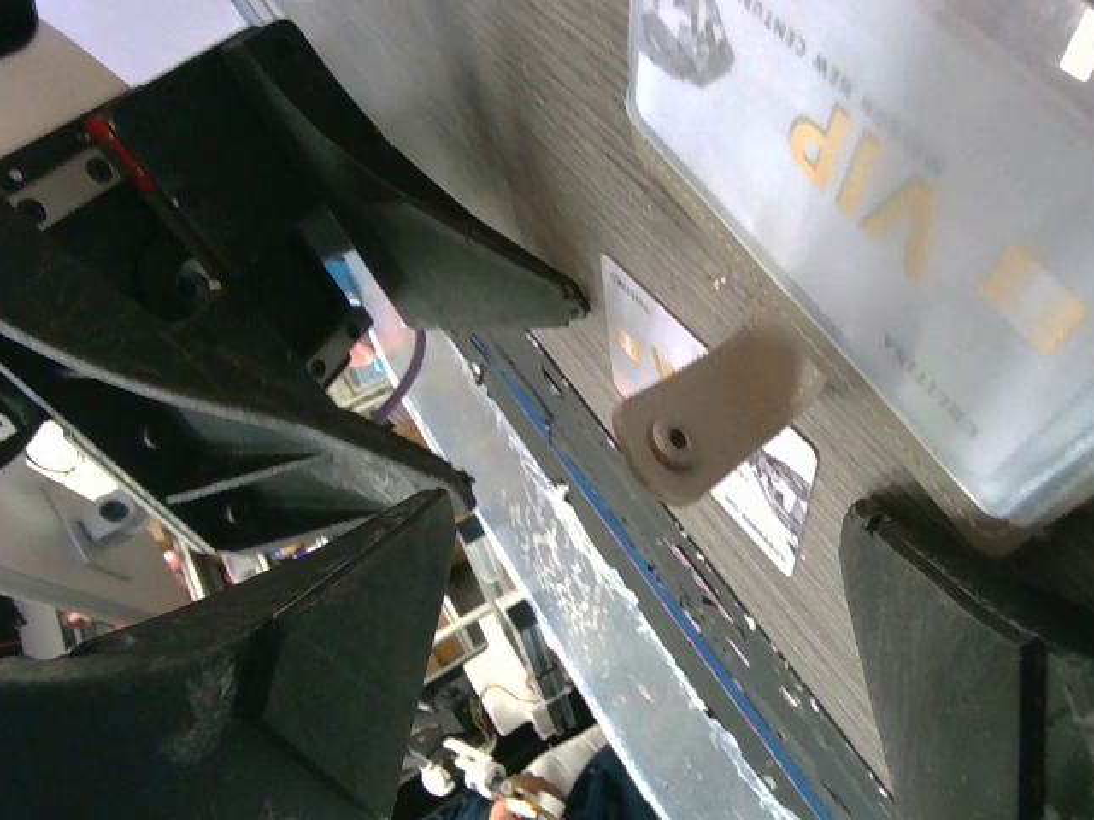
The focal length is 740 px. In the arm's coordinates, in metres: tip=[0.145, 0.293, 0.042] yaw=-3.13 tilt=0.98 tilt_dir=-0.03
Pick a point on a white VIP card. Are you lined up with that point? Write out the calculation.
White VIP card: at (761, 494)
Spot straight below the gripper: (778, 435)
Error right in the picture ~ -0.003 m
Error up in the picture ~ -0.026 m
Picture right, in the arm's axes = (cos(yaw), sin(yaw)) = (cos(-3.13), sin(-3.13)) = (-1.000, -0.012)
Picture up, in the arm's axes = (-sin(yaw), cos(yaw)) = (0.012, -1.000)
Move = error right * picture right + error up * picture up = -0.003 * (-1.000, -0.012) + (-0.026) * (0.012, -1.000) = (0.003, 0.026) m
Target = tip + move = (0.145, 0.293) + (0.003, 0.026) = (0.148, 0.319) m
Distance to move = sqrt(0.003**2 + 0.026**2) = 0.026 m
Lined up (within 0.02 m)? 0.026 >= 0.02, so no
